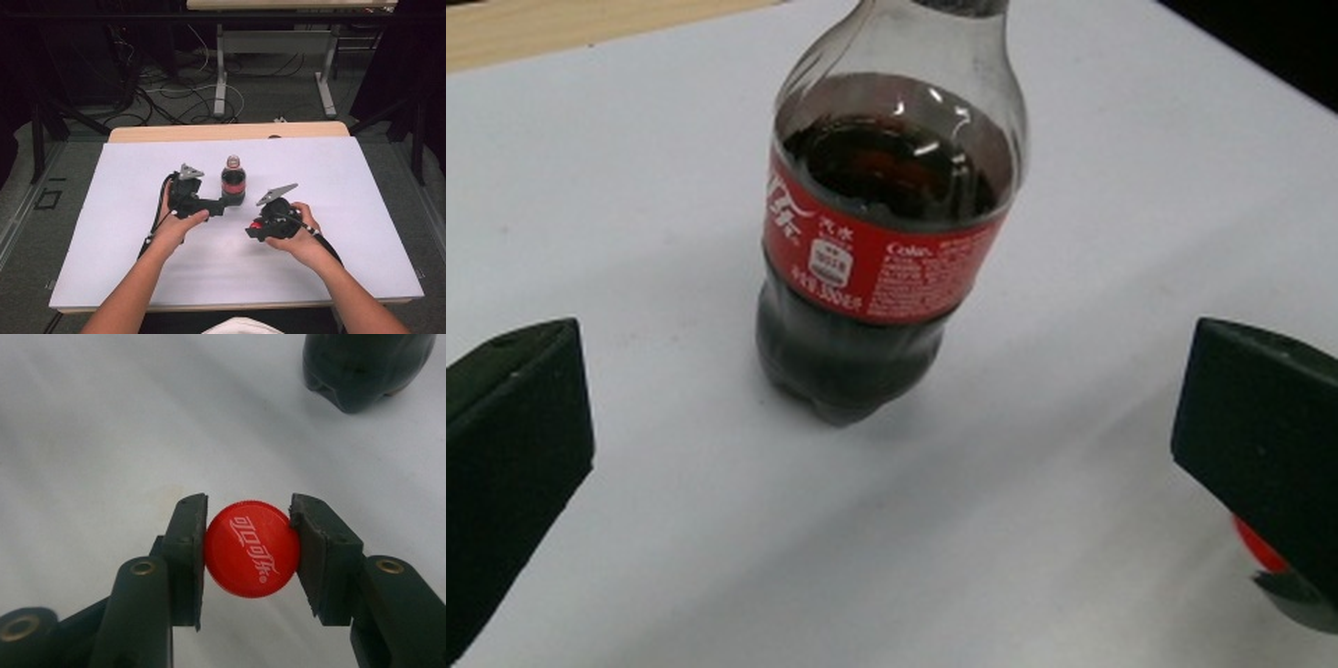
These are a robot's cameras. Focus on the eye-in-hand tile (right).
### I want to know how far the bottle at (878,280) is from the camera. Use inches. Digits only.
5.7

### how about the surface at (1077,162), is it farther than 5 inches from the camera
Yes

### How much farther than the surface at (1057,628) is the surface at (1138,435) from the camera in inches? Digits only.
1.9

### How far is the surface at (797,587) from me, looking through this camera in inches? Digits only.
6.9

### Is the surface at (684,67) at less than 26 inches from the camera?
Yes

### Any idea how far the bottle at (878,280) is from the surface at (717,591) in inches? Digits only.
4.0

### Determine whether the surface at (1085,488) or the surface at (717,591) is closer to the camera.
surface at (717,591)

